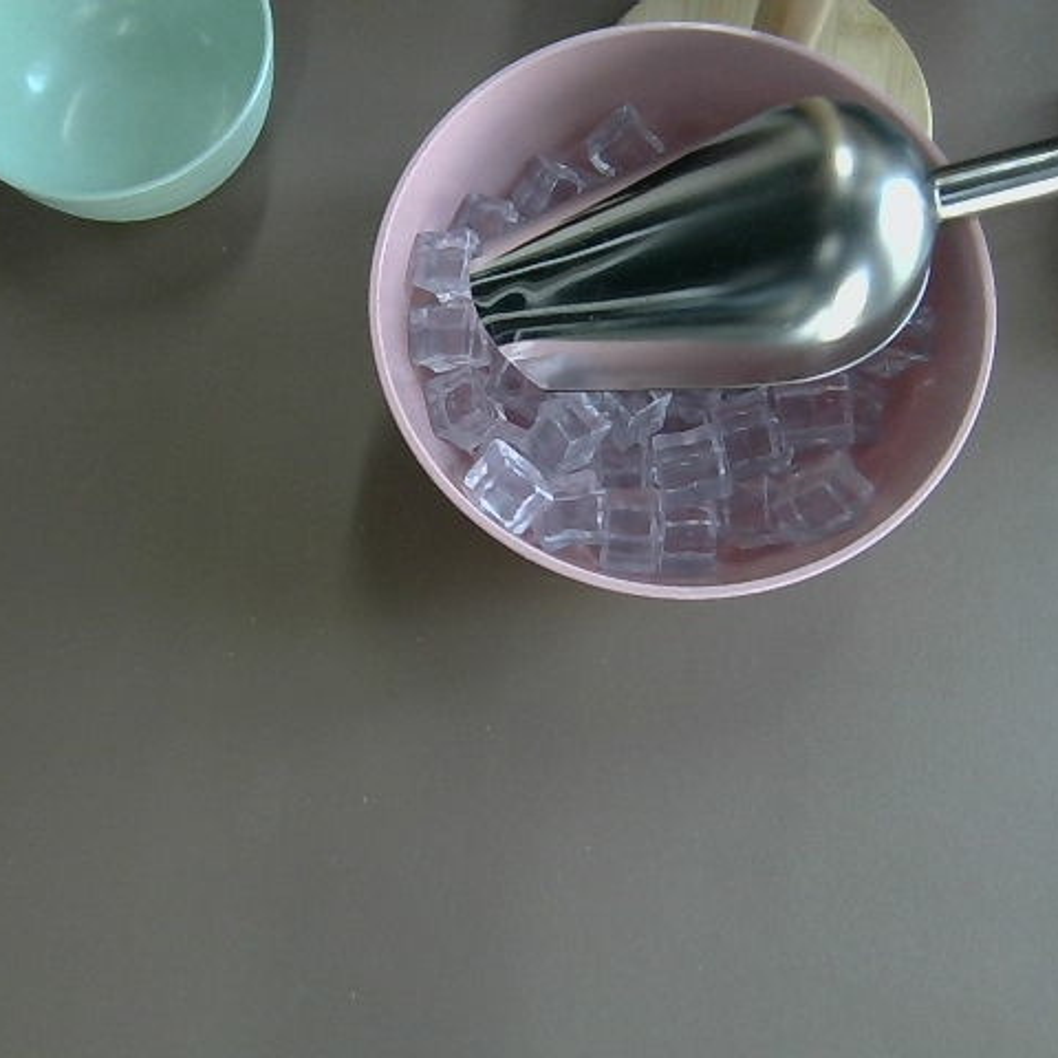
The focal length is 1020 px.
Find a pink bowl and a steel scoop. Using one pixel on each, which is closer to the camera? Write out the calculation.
Pink bowl: at (697, 78), depth ≈ 36.3 cm
Steel scoop: at (765, 258), depth ≈ 31.5 cm
Comparison: 31.5 < 36.3
Closer to the camera: steel scoop
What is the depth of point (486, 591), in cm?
40.4
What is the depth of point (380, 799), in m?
0.389
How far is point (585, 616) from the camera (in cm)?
40.0
